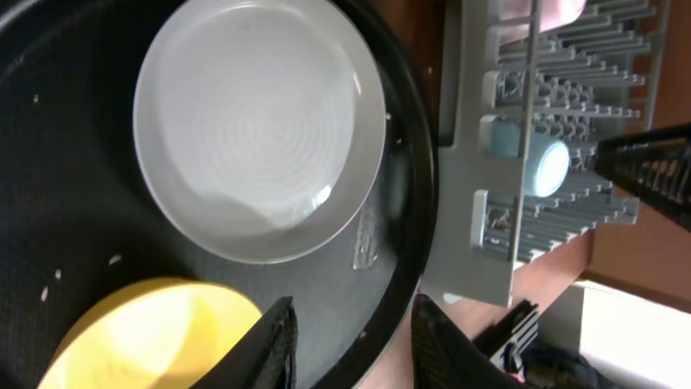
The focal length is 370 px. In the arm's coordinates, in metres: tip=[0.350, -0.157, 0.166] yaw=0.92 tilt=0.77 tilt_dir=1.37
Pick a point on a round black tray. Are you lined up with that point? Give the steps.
Round black tray: at (74, 214)
Where the gripper would land if it went straight down: (173, 208)
Gap right in the picture: about -0.046 m
Gap up in the picture: about 0.000 m
Picture right, in the arm's axes = (cos(yaw), sin(yaw)) = (cos(0.92), sin(0.92)) = (0.606, 0.796)
Picture up, in the arm's axes = (-sin(yaw), cos(yaw)) = (-0.796, 0.606)
Move = gap right * picture right + gap up * picture up = -0.046 * (0.606, 0.796) + 0.000 * (-0.796, 0.606) = (-0.028, -0.037) m
New position = tip + move = (0.350, -0.157) + (-0.028, -0.037) = (0.322, -0.194) m
Length of the move = sqrt((-0.028)^2 + (-0.037)^2) = 0.046 m
Lined up (within 0.02 m)? 0.046 >= 0.02, so no
